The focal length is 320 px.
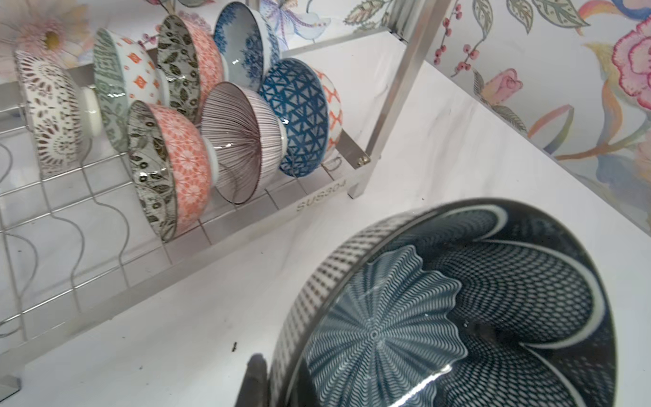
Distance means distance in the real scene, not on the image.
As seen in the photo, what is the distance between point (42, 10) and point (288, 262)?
411mm

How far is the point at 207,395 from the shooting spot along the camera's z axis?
10.15 inches

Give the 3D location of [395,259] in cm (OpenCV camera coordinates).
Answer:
(2.7, 2.1, 13.4)

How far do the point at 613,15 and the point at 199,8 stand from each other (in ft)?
1.915

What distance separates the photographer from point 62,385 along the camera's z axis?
0.233 metres

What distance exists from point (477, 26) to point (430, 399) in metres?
0.662

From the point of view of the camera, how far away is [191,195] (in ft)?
0.792

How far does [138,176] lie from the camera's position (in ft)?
0.996

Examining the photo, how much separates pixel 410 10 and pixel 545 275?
0.710 m

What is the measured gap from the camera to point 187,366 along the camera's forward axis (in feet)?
0.867

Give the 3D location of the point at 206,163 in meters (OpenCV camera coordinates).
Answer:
(-0.100, -0.032, 0.254)

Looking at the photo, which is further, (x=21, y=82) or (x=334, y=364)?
(x=21, y=82)

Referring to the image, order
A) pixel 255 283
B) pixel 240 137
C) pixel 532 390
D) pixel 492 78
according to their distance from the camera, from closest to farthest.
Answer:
pixel 532 390, pixel 255 283, pixel 240 137, pixel 492 78

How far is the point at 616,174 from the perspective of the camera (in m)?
0.560

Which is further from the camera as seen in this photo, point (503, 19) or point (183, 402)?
point (503, 19)

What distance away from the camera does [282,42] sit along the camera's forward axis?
588 millimetres

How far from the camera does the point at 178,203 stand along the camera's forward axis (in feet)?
0.763

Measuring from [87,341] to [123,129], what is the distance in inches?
8.72

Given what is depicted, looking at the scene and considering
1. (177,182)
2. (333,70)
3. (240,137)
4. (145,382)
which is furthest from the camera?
(333,70)

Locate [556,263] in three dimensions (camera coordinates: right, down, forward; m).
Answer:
(0.076, 0.018, 0.121)

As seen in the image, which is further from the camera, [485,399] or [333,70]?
[333,70]

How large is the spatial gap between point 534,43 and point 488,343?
0.595 m

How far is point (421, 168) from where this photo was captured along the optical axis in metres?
0.469
